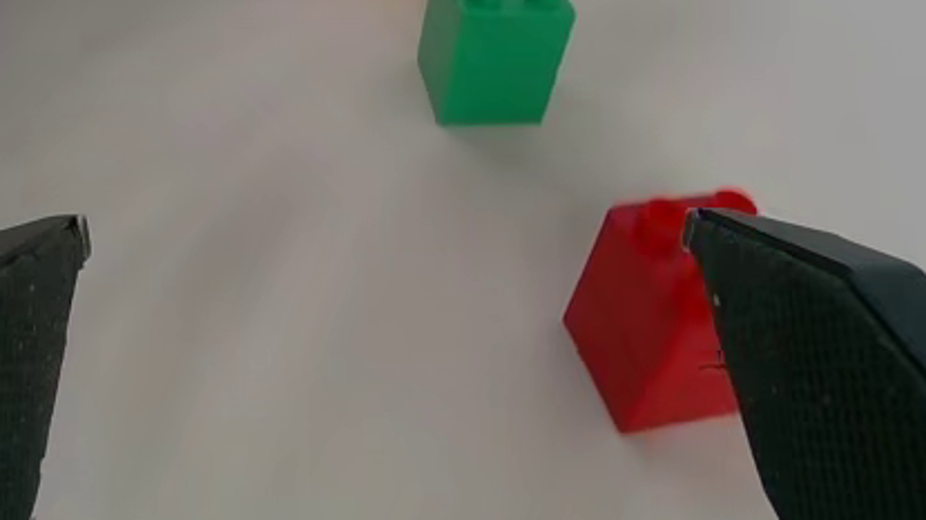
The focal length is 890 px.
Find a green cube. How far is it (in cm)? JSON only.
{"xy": [500, 14], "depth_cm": 22.6}
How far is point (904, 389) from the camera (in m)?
0.066
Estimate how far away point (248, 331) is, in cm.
19.0
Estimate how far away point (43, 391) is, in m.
0.088
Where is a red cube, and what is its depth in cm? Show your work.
Position in the image: (639, 311)
Edge pixels: (643, 427), (668, 199)
Apparent size = sqrt((668 - 643)**2 + (427 - 199)**2) = 229 px
True size ~ 4.7 cm
Distance = focal length * true size / apparent size = 890 * 4.7 / 229 = 18.3 cm
